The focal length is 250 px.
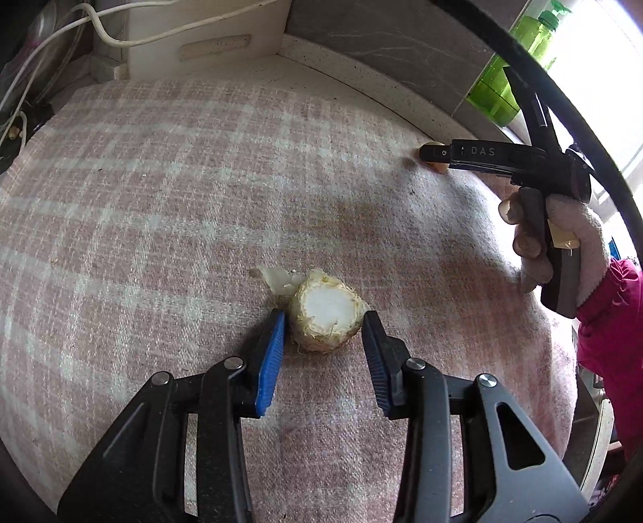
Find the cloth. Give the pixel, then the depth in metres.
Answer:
[161, 201], 0.133 metres

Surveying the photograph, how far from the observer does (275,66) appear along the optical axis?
0.998 ft

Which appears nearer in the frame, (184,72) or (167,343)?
(167,343)

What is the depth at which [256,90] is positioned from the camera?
21.8 cm

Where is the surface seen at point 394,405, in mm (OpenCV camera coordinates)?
(22, 46, 63)

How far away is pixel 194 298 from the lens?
0.375 feet

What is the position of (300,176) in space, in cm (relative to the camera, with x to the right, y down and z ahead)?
(-1.6, -5.9, 17.9)

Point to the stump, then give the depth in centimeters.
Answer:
[324, 316], 11.2 centimeters

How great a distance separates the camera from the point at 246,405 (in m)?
0.063

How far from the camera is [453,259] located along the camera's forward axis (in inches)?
7.01

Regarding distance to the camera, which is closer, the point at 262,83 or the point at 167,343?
the point at 167,343

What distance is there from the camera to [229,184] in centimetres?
15.5

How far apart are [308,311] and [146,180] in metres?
0.143

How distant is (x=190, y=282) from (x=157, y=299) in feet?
0.069

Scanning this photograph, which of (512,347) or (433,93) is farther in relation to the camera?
(433,93)

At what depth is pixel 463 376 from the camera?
12.4 cm

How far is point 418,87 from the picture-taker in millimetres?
288

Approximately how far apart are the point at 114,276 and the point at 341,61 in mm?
408

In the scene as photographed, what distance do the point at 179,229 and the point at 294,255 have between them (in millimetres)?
72
